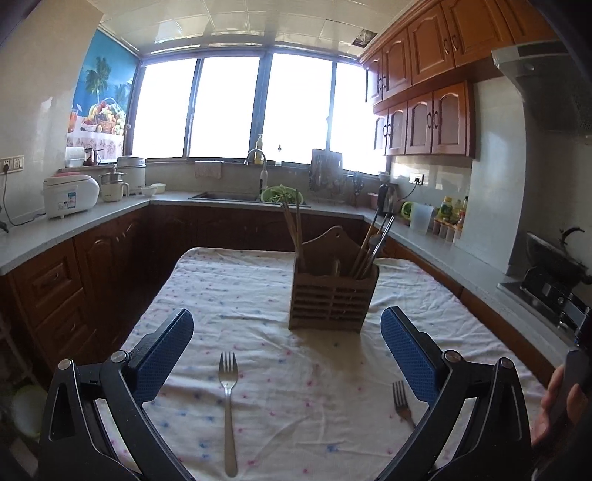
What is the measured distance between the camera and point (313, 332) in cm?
39.3

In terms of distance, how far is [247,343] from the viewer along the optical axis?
35.0cm

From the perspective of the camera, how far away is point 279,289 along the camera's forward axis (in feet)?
1.752

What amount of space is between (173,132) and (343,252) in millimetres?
2130

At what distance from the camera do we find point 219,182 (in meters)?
1.813

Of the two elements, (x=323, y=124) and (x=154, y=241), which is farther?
(x=323, y=124)

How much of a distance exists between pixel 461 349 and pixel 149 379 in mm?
516

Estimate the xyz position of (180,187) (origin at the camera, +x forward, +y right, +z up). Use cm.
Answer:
(180.0, -90.4, 48.0)

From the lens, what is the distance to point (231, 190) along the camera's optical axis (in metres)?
1.832

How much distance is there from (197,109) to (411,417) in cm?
240.9

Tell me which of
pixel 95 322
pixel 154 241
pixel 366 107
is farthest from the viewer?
pixel 366 107

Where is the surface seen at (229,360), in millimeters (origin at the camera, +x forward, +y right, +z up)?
(297, -81, -173)

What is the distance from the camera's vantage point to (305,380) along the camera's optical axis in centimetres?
28.3

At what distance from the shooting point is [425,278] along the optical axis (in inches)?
25.32

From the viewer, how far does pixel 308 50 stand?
5.323 feet

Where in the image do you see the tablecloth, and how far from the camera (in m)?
(259, 292), 0.511 m

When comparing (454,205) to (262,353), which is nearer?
(262,353)

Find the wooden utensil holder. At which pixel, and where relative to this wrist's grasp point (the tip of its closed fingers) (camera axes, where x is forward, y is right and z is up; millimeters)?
(333, 300), offset (249, 84, -64)

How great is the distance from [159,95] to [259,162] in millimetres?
1336
